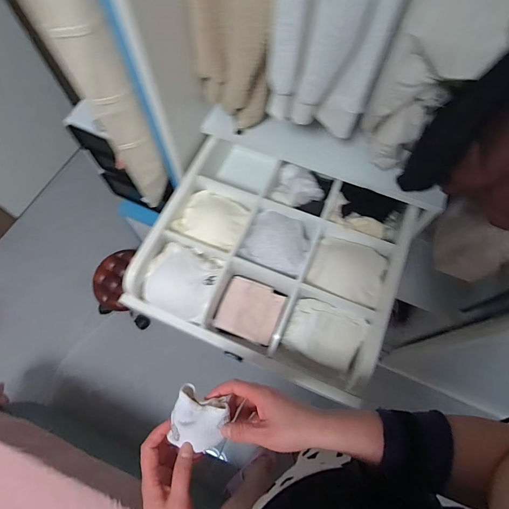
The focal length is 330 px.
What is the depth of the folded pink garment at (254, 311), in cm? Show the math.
Endpoints: (221, 299), (278, 322)
Real span ≈ 11.5 cm
Apparent span = √((278 - 221)² + (322 - 299)²) = 61 px
Distance = focal length · real span / apparent span = 330 · 11.5 / 61 = 62.2 cm
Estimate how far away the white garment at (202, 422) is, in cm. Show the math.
Endpoints: (192, 385), (172, 445)
Real span ≈ 7.9 cm
Apparent span = √((192 - 172)² + (445 - 385)²) = 63 px
Distance = focal length · real span / apparent span = 330 · 7.9 / 63 = 41.4 cm
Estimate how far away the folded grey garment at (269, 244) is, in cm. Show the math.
Endpoints: (248, 232), (307, 255)
Real span ≈ 12.4 cm
Apparent span = √((307 - 248)² + (255 - 232)²) = 63 px
Distance = focal length · real span / apparent span = 330 · 12.4 / 63 = 65.0 cm
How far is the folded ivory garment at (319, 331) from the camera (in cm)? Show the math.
Endpoints: (290, 319), (359, 349)
Real span ≈ 13.3 cm
Apparent span = √((359 - 290)² + (349 - 319)²) = 75 px
Distance = focal length · real span / apparent span = 330 · 13.3 / 75 = 58.5 cm
